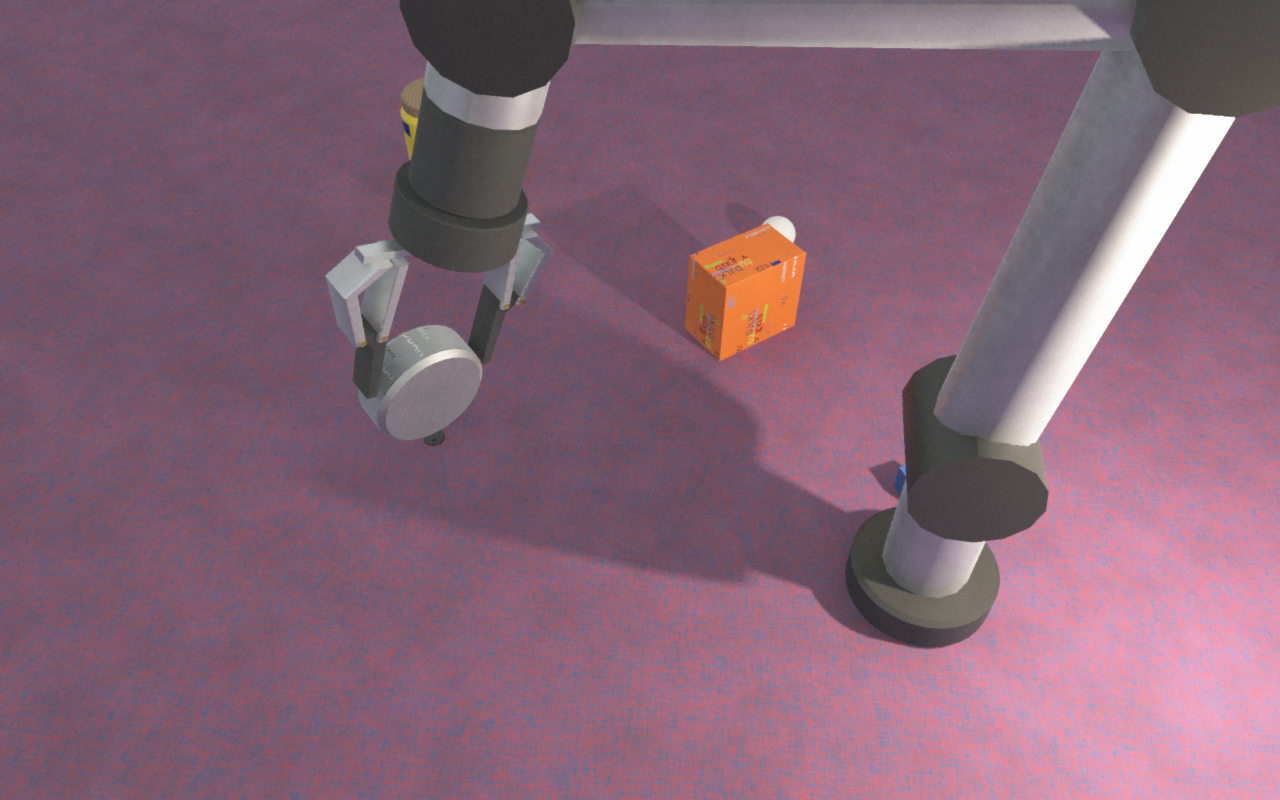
- Between the box at (743, 290) and the can at (423, 383), which is nearer the lens?
- The can
- Checking: how far is the box at (743, 290) from the can at (423, 383)?
- 35.6 centimeters
- i need the depth for the spot at (482, 314)
- 68.1 centimeters
